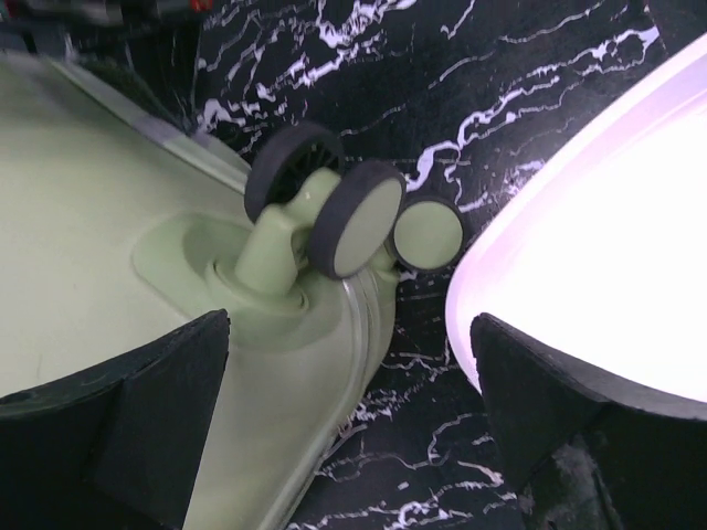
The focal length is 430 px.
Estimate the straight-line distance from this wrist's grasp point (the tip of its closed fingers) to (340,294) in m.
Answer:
0.066

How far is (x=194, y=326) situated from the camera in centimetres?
12.8

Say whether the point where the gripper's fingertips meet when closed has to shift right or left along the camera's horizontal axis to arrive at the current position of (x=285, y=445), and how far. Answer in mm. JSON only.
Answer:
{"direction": "left", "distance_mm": 29}

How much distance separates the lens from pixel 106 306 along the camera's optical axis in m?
0.163

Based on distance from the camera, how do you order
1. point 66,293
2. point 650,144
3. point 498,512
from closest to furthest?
point 66,293 → point 650,144 → point 498,512

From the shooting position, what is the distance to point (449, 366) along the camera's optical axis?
13.87 inches

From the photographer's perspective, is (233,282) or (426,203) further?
(426,203)

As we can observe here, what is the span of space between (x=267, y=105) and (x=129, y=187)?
8.79 inches

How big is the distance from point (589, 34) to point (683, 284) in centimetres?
18.3

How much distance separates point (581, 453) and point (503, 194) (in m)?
0.272

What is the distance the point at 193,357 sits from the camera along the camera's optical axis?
0.385ft

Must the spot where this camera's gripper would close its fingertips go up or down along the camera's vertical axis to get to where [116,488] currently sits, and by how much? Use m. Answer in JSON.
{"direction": "down", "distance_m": 0.022}

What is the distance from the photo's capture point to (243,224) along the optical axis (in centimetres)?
21.7

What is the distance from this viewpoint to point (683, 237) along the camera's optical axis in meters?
0.281

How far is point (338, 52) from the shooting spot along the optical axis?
1.196 ft

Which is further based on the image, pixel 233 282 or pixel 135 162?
pixel 135 162

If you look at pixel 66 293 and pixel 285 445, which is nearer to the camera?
pixel 66 293

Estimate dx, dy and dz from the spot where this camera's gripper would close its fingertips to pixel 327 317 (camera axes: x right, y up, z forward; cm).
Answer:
(-1.1, -0.4, 5.5)

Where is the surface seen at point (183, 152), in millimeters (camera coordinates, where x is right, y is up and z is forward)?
(-106, 72, 265)

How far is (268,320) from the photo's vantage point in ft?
0.557

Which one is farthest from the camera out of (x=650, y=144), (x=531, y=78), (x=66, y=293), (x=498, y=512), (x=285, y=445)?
(x=498, y=512)

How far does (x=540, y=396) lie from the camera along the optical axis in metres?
0.096

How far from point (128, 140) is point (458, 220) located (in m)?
0.210

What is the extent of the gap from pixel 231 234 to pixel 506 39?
25.7 centimetres

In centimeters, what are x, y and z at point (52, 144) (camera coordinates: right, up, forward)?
(-14.4, 5.9, 20.2)

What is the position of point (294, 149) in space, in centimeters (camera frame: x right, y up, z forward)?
(-2.4, 4.8, 17.2)

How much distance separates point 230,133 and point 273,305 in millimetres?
293
